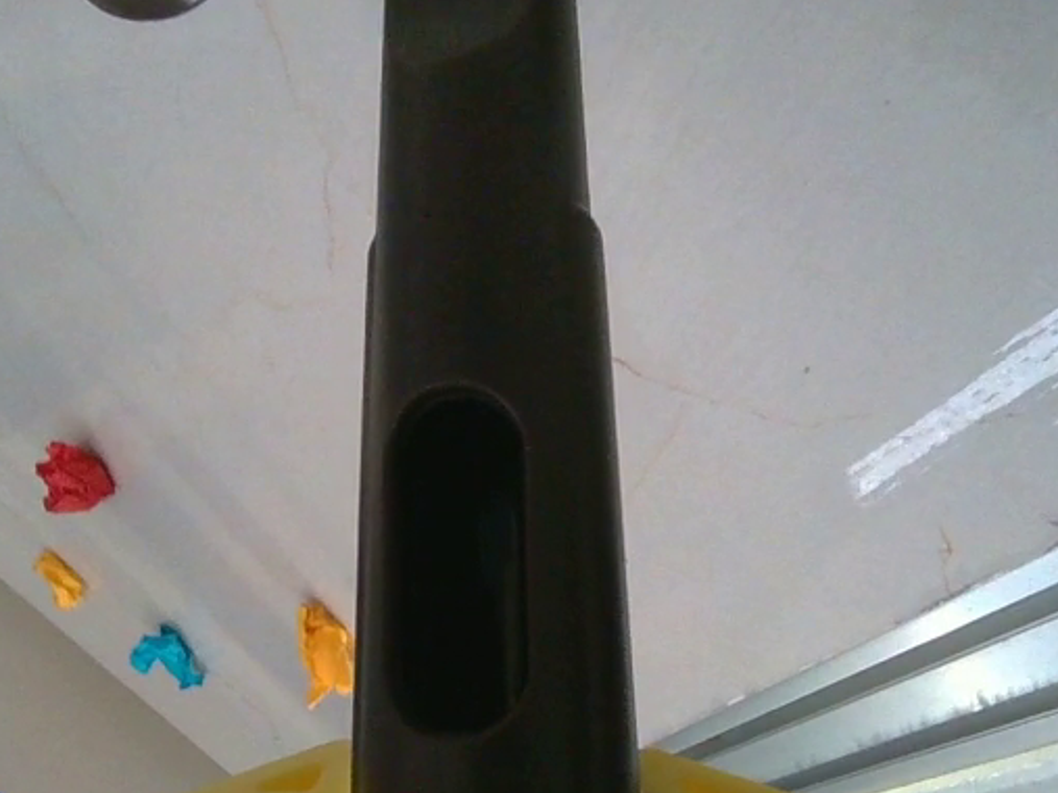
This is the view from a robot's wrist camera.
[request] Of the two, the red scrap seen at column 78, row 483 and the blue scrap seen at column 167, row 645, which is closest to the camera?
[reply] The red scrap
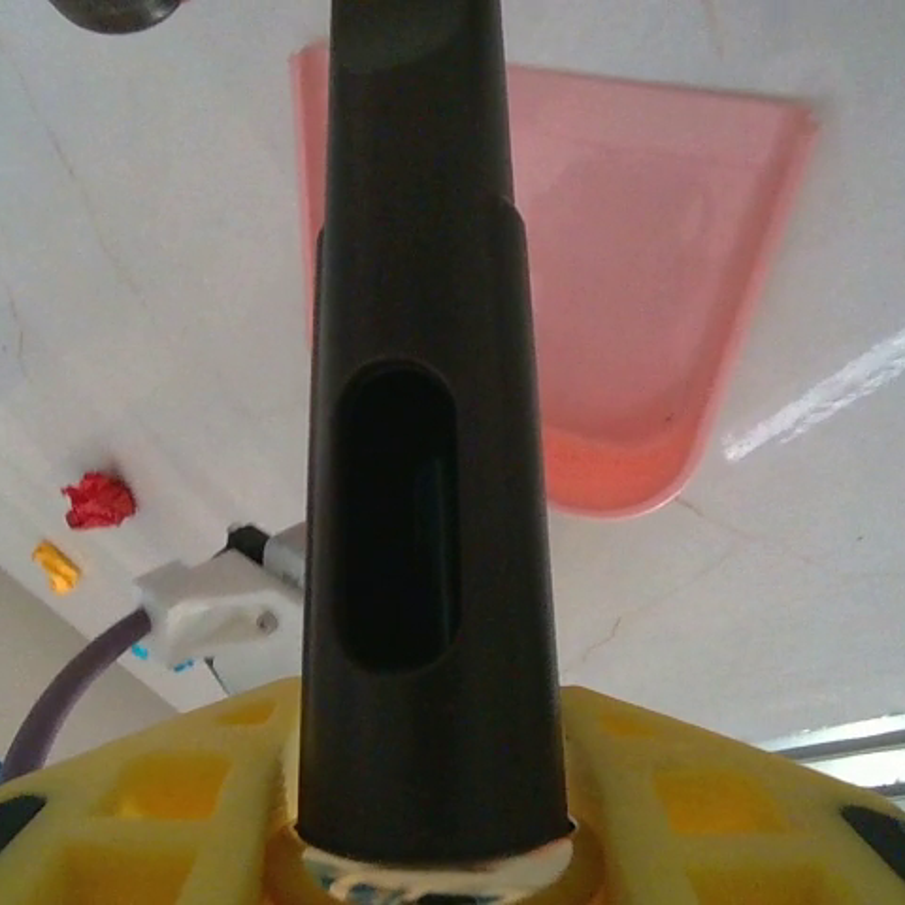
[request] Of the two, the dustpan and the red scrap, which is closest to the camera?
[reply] The dustpan
